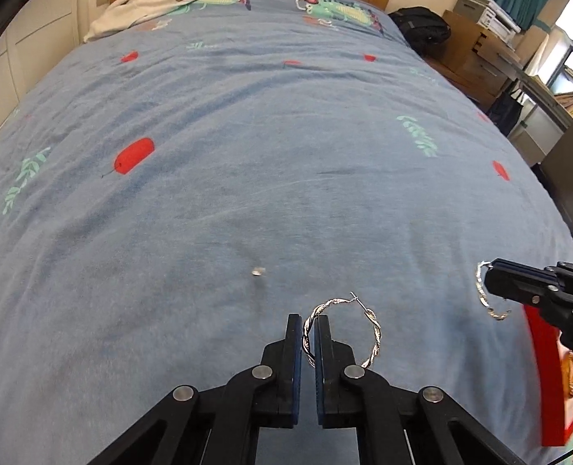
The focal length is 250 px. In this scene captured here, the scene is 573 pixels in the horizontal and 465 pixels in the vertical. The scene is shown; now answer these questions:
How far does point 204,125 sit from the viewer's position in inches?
9.30

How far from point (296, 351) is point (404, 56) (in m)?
0.910

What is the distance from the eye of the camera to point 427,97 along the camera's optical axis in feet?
1.360

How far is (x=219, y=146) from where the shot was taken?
0.221 meters

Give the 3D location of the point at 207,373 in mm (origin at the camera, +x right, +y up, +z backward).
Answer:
(-48, -81, -127)

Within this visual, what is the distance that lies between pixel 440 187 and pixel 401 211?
8.6 cm

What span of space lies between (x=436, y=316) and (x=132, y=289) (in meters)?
0.220

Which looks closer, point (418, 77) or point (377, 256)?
point (377, 256)

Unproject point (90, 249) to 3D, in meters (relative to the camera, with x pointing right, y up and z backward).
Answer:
(-0.151, -0.009, -0.152)

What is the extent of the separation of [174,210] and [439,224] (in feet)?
0.766

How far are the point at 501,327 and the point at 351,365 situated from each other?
0.202 meters

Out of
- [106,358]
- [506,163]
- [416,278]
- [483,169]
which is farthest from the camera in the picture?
[506,163]

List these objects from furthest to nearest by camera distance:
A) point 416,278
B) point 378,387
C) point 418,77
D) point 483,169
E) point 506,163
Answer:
point 418,77 → point 506,163 → point 483,169 → point 416,278 → point 378,387

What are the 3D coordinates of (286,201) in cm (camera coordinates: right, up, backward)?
(0.0, 2.4, -19.6)

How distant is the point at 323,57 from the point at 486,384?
557 mm

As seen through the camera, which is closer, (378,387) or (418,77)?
(378,387)

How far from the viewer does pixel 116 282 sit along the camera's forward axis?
0.145 m

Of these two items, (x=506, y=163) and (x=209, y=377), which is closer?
(x=209, y=377)

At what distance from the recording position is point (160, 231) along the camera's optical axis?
0.169 metres

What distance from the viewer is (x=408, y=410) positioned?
0.178ft

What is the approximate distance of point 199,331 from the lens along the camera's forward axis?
139mm

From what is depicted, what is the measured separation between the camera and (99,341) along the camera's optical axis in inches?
4.81

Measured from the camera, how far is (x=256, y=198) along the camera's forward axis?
0.194 m
